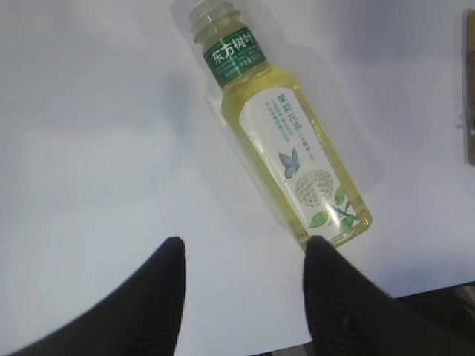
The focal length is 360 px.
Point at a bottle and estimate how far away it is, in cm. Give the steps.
Position in the image: (286, 142)
Edge pixels: (239, 141), (307, 102)
Apparent span = √((307 − 239)² + (141 − 102)²) = 78 px
Physical span ≈ 5.6 cm
Distance from the camera = focal length × physical span ÷ apparent span = 360 × 5.6 ÷ 78 = 25.8 cm
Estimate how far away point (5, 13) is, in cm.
29.5
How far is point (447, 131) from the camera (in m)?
0.32
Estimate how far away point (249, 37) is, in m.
0.26
